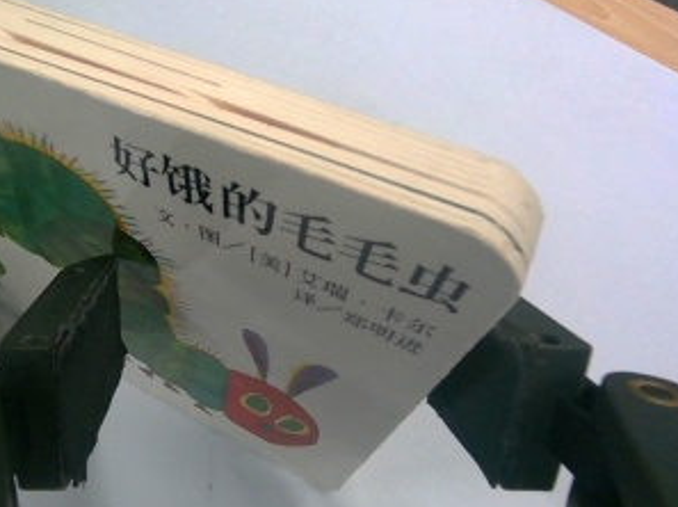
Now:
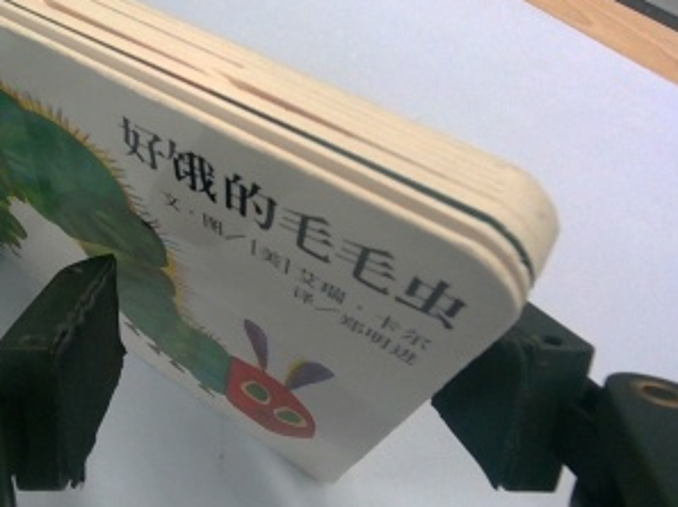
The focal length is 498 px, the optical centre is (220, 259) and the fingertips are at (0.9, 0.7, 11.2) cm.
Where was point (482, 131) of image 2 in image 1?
[487, 136]
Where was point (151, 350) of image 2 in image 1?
[143, 374]
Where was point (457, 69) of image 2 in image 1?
[462, 71]
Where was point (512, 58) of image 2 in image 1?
[520, 57]
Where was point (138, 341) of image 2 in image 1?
[129, 366]
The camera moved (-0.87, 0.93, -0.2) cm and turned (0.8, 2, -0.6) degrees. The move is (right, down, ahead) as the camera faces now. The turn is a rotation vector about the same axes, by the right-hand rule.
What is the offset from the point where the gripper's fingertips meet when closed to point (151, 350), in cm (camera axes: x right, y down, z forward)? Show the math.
Same point in image 1: (143, 374)
Lens distortion: small
Corrected for the turn = (143, 374) rotated by (-0.8, -2, 0.6) degrees = (124, 381)
Shift in y = 381 - 350 = 31 px
Pixels from centre = 381 - 259 = 122 px
Depth = (focal length * move down - pixels from centre * move ahead) / shift = (498 * 0.93 - 122 * (-0.2)) / 31 = (463.14 - (-24.4)) / 31 = 487.54 / 31 = 15.7 cm
Right of the camera = (x - centre x) * depth / focal length = (151 - 220) * 15.7 / 498 = -2.2 cm
Down from the camera = (y - centre y) * depth / focal length = (350 - 259) * 15.7 / 498 = 2.9 cm
From the fingertips = (right, down, depth) - fingertips = (-2.2, 2.9, 15.7) - (0.9, 0.7, 11.2) = (-3.1, 2.2, 4.5) cm
Between the fingers? no
